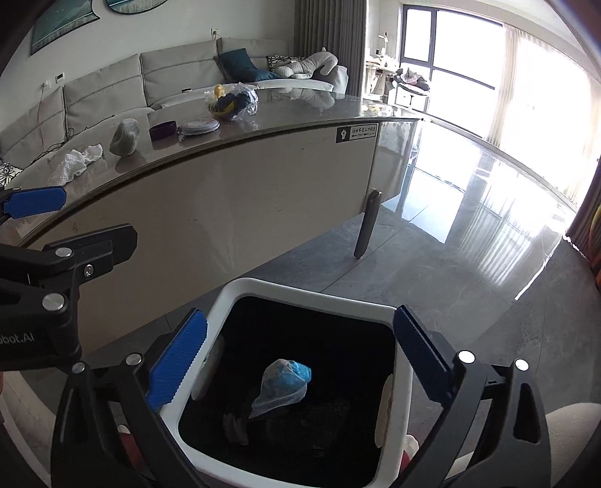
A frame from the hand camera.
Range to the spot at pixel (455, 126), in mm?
2668 mm.
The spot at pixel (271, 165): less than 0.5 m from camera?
Yes.
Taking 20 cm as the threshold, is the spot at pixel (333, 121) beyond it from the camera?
Yes.
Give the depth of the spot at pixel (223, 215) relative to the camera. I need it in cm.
30.7 cm.
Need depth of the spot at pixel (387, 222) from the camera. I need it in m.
0.827 m.
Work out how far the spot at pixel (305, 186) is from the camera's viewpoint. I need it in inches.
14.8 in.
